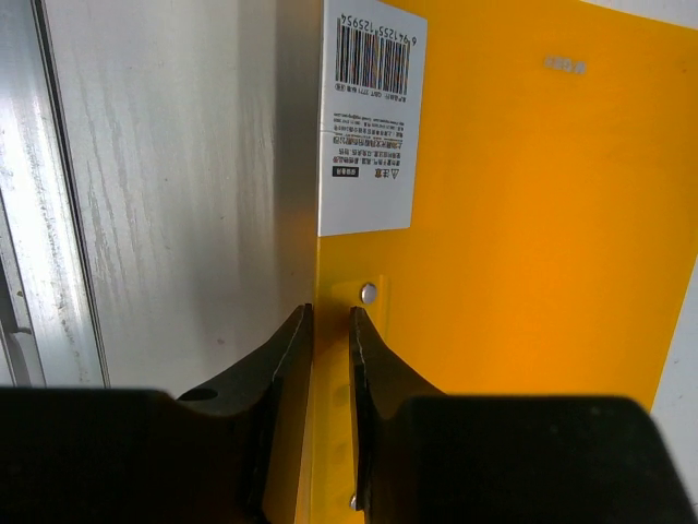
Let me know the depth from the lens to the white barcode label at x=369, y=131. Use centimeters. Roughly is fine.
It's about 14 cm away.

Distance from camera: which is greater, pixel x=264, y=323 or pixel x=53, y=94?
I'd go with pixel x=264, y=323.

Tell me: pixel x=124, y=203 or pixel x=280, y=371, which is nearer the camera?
That's pixel x=280, y=371.

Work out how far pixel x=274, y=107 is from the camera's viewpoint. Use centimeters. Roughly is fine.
Depth: 15 cm.

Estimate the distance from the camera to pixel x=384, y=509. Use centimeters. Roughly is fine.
Estimated at 5 cm.

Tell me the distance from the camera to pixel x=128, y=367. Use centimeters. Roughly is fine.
Estimated at 16 cm.

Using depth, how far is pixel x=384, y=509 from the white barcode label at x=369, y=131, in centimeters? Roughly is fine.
Best guess: 11 cm.

